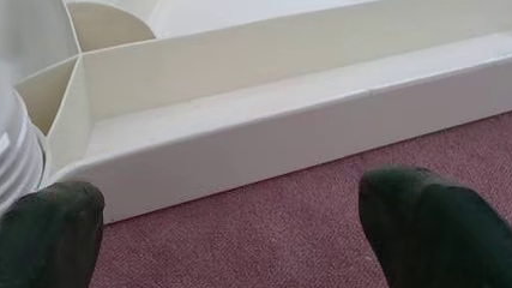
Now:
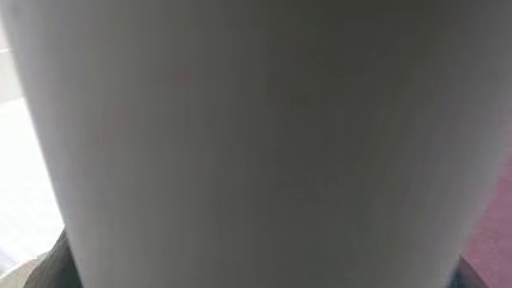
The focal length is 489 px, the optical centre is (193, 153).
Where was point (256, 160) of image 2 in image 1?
out of view
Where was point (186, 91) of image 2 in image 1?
out of view
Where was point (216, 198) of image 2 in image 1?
out of view
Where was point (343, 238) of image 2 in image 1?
out of view
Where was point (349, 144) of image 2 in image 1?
out of view
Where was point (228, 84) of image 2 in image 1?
out of view
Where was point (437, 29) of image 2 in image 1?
out of view
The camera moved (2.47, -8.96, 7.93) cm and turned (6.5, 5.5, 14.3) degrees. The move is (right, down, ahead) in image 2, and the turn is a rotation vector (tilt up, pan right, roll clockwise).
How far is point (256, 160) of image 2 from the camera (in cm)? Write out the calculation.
In image 1: out of view, so can't triangulate
Estimated depth ≈ 5.4 cm
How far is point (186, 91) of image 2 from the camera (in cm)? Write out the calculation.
In image 1: out of view, so can't triangulate
Estimated depth ≈ 5.2 cm
